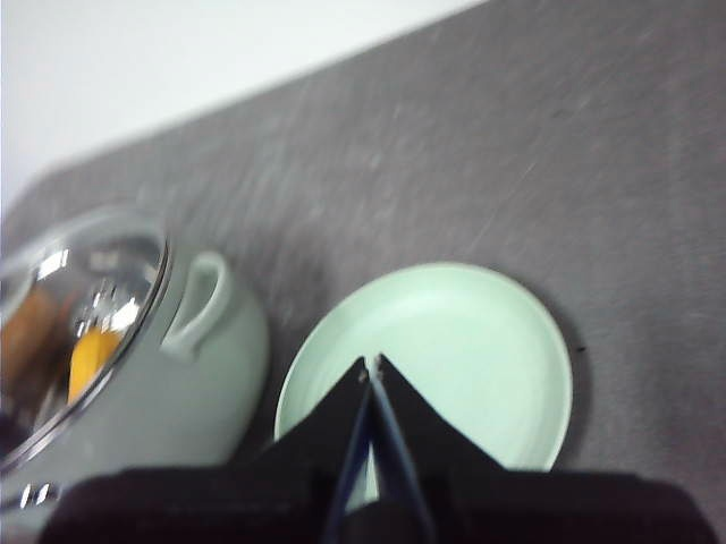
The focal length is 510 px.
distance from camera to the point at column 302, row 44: 0.76 metres
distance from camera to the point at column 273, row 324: 0.46 metres
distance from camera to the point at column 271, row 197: 0.60 metres
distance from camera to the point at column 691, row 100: 0.40 metres
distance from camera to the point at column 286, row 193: 0.59 metres
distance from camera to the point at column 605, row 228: 0.37 metres
